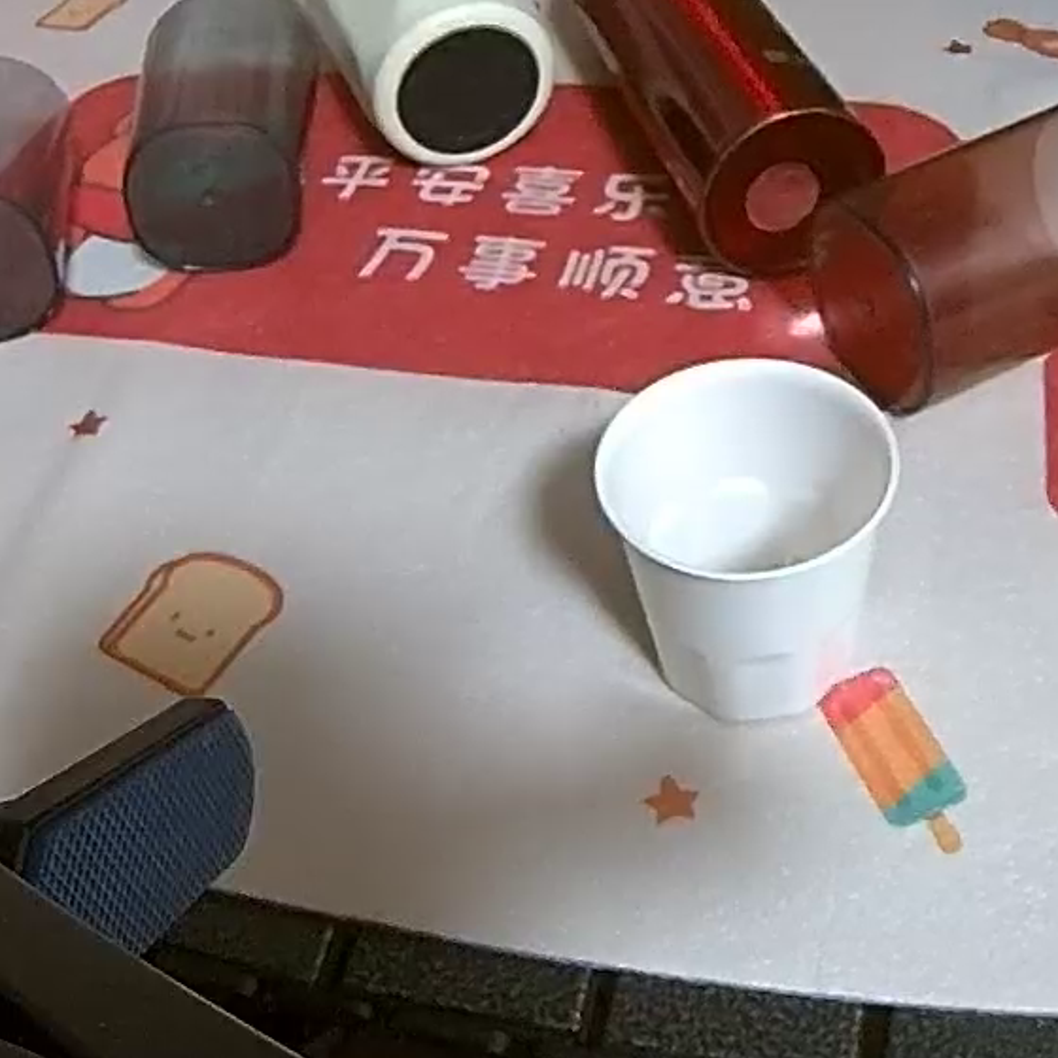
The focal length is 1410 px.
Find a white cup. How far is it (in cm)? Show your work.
Position in the image: (741, 484)
Opposite edges: (706, 363), (827, 686)
Span in the image = √((827 - 706)² + (686 - 363)²) = 345 px
Real span ≈ 8.2 cm
Distance from the camera = focal length · real span / span in the image = 1410 · 8.2 / 345 = 33.5 cm
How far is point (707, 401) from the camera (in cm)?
33.2
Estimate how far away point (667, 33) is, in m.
0.497
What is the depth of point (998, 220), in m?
0.390
